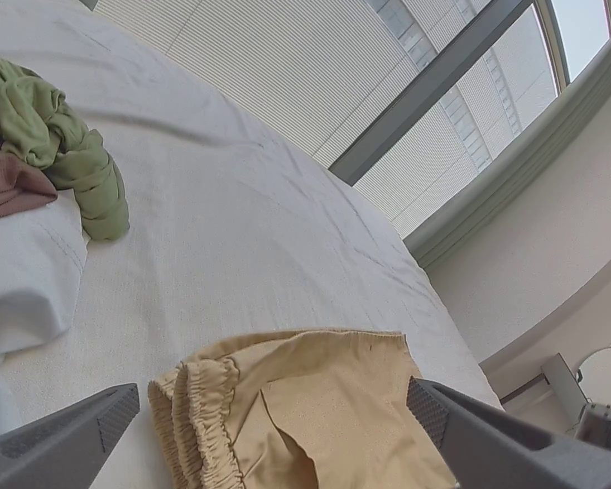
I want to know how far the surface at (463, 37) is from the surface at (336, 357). 165.5 cm
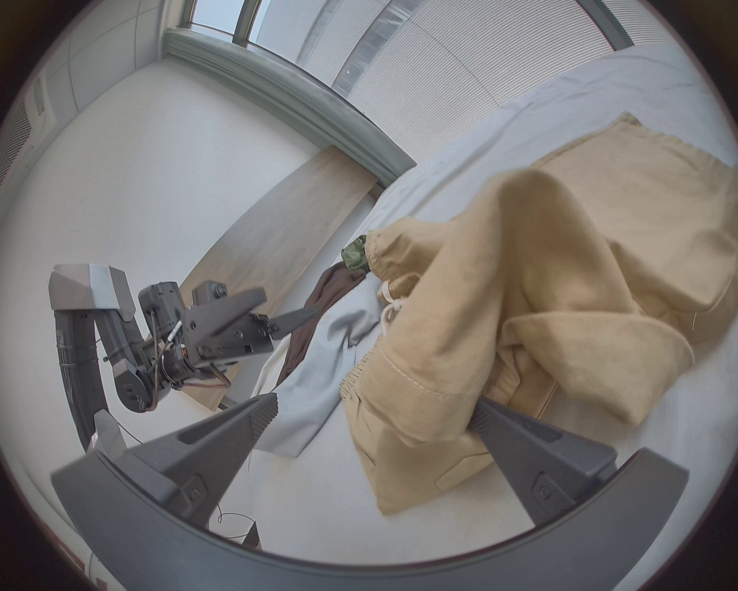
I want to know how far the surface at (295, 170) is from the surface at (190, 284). 78.1 cm
